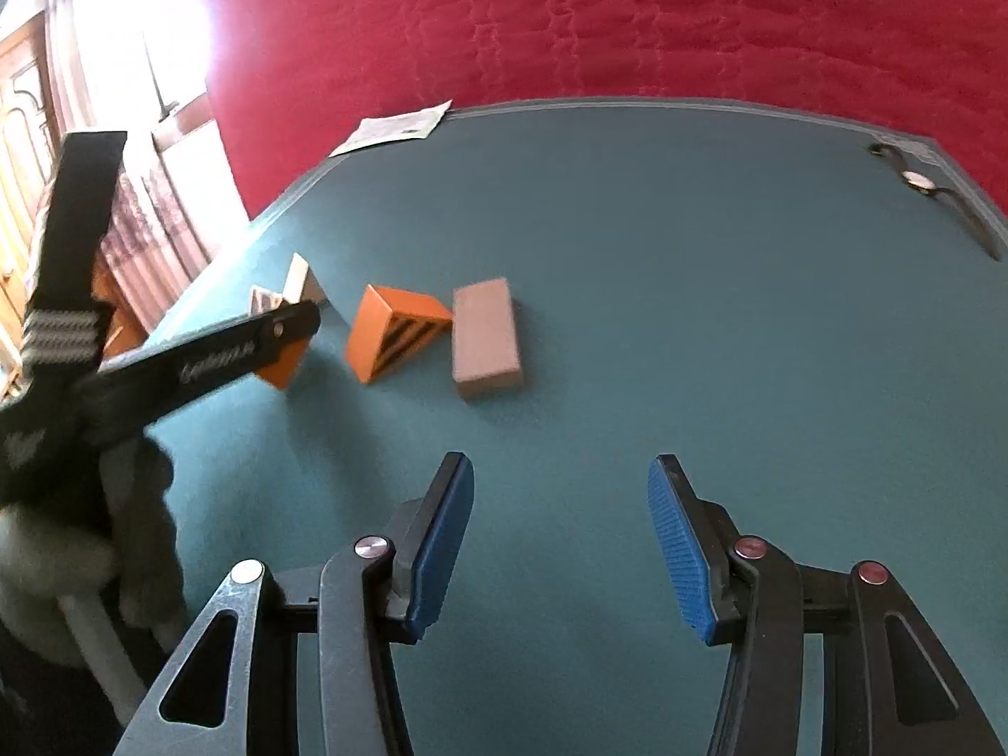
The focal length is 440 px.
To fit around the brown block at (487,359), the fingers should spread 2.8 centimeters.
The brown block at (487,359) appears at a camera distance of 17.6 centimeters.
